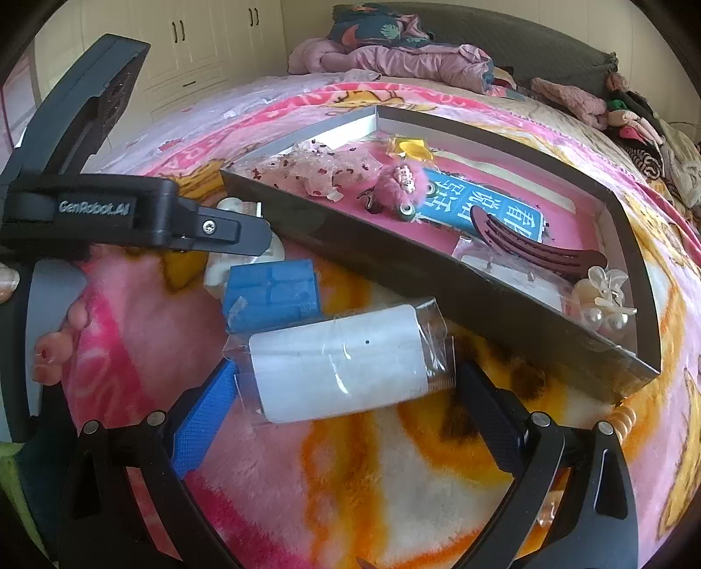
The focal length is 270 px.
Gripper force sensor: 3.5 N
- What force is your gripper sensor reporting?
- My gripper force sensor is reporting 3.5 N.
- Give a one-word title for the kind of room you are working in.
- Bedroom
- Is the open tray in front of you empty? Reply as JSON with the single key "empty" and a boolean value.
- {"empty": false}
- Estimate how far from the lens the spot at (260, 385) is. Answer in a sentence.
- In this image, the depth of the spot at (260, 385) is roughly 10.1 centimeters.
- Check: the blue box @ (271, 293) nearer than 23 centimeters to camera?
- Yes.
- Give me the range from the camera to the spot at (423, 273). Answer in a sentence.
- The spot at (423, 273) appears at a camera distance of 11.6 centimeters.
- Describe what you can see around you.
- A dark-sided tray with a pink interior sits on a colourful, fuzzy blanket on a bed, holding a comb, a blue packet with white writing and several small accessories. In front of it, a white item in clear plastic lies between two gripper jaws, with a blue wrapped item just behind it. Bedding and clothes are piled further back, near a grey headboard and cream cupboards.
